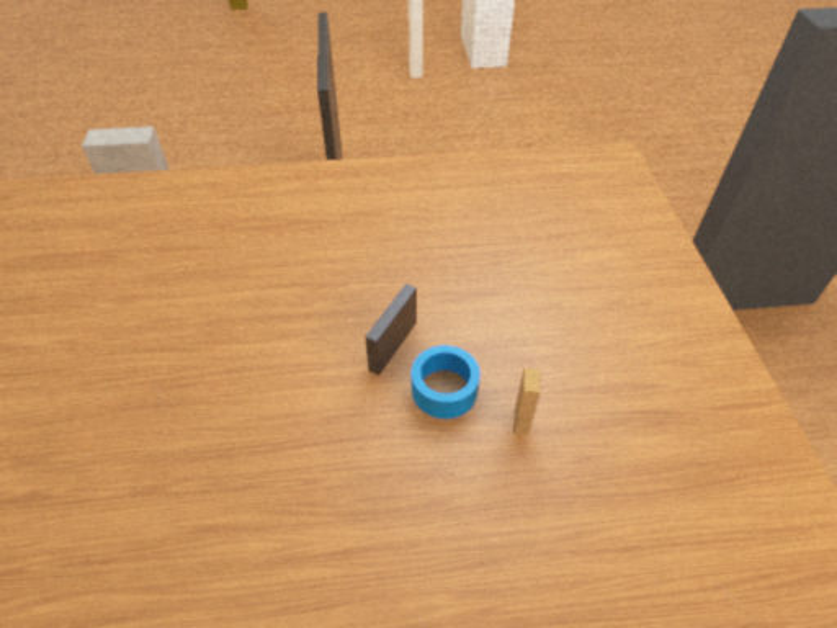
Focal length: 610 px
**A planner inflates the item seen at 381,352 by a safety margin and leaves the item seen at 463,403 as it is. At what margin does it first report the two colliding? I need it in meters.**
0.052

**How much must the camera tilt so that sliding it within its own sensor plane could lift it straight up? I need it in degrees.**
49

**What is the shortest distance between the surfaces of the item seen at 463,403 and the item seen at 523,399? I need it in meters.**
0.059

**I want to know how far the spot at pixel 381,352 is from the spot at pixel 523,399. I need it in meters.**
0.235

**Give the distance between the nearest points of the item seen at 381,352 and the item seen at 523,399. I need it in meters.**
0.213

